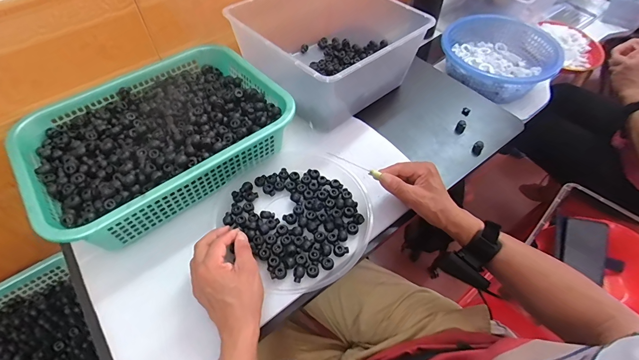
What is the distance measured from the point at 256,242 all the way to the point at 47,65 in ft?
1.42

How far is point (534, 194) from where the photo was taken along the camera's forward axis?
1386 millimetres

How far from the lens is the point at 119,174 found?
47.9cm

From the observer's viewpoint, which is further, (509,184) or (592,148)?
(509,184)

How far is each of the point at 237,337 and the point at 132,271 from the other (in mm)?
195

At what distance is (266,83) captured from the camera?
1.913 feet

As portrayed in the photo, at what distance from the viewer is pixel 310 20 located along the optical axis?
0.82 meters

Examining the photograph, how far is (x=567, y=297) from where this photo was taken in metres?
0.42

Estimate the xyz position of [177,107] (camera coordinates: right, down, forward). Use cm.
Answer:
(-24.0, -12.2, 57.1)

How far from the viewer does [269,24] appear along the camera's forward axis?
861 millimetres

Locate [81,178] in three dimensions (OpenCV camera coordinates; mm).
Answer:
(-342, -2, 483)

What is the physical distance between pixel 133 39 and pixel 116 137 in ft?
0.59

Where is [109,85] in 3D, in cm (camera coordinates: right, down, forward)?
(-37.1, -16.7, 59.4)

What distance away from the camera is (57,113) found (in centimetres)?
56.2

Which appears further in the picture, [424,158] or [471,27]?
[471,27]

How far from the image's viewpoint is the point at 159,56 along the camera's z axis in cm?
62.8

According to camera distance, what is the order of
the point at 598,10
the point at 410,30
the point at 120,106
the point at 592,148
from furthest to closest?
the point at 598,10 > the point at 592,148 > the point at 410,30 > the point at 120,106

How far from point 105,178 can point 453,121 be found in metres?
0.62

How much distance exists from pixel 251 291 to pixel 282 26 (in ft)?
2.28

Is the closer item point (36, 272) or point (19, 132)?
point (19, 132)

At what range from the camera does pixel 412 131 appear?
2.143ft

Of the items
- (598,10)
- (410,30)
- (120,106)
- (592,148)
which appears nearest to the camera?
(120,106)

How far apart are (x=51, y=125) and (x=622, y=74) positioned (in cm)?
128.3
